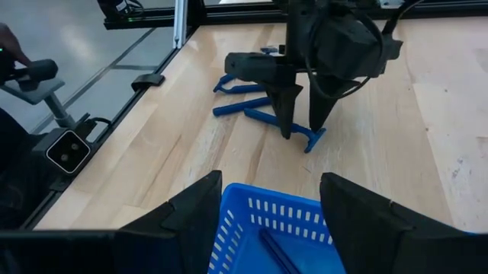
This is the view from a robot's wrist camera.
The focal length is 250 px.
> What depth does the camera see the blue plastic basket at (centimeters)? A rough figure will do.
About 21cm.
